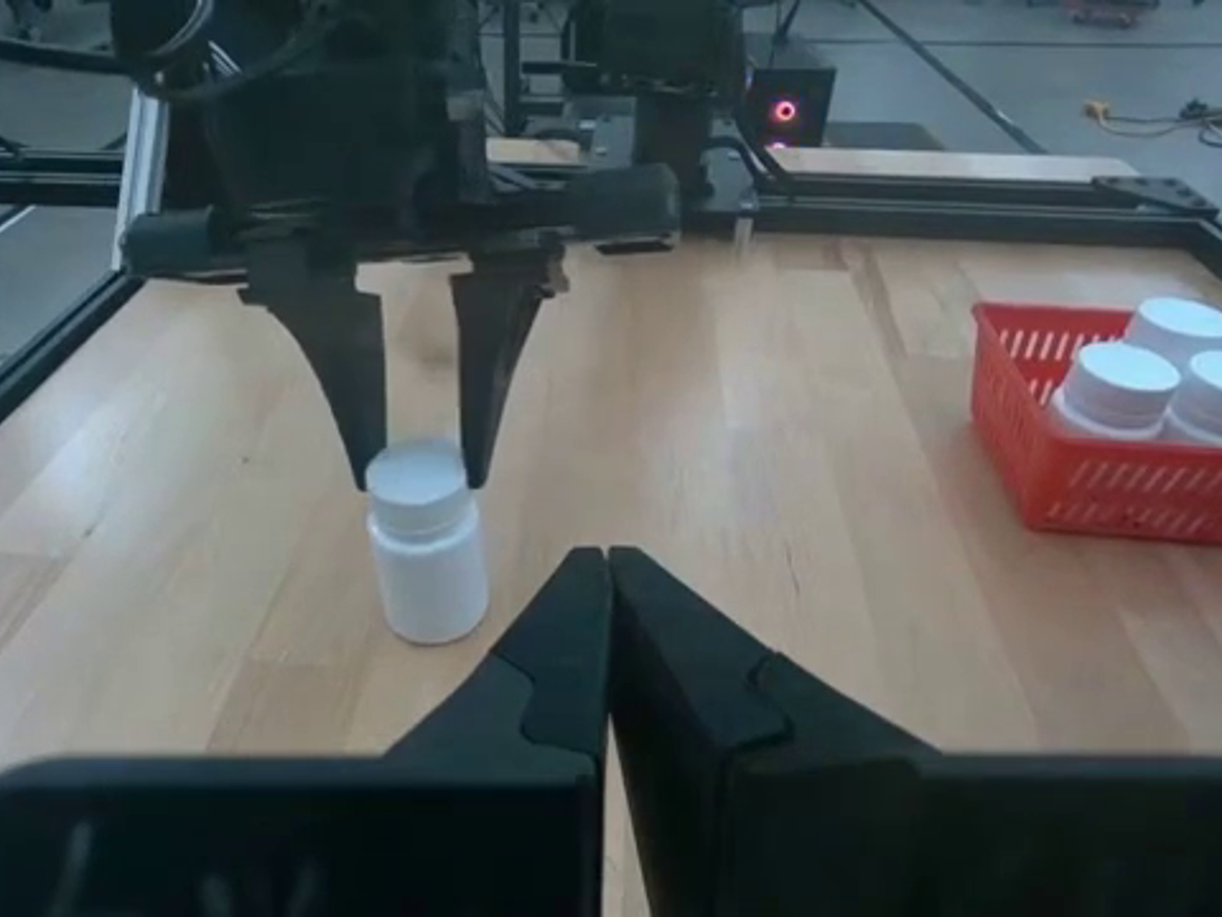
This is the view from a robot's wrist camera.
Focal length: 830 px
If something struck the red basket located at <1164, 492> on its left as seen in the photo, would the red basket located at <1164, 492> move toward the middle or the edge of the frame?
The edge
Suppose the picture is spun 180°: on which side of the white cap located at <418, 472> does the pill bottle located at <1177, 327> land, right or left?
Left
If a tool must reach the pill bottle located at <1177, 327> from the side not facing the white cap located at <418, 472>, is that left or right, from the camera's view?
Right
